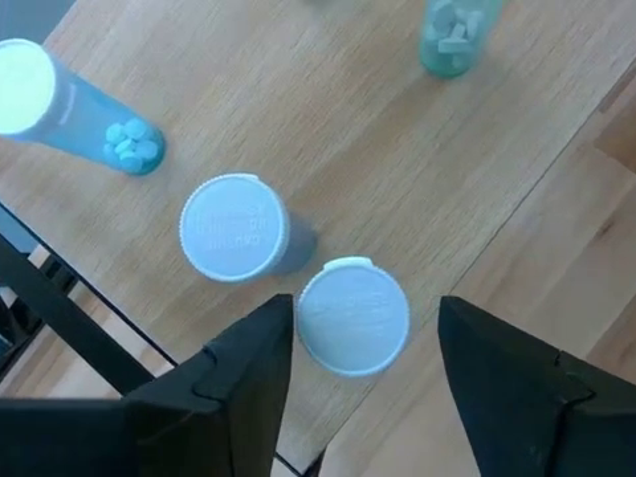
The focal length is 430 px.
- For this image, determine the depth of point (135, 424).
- Approx. 1.4in
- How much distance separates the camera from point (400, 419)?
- Approx. 11.3in
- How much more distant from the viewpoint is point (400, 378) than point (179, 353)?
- Approx. 4.7in
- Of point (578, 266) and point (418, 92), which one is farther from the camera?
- Point (578, 266)
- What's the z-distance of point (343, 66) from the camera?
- Approx. 6.3in
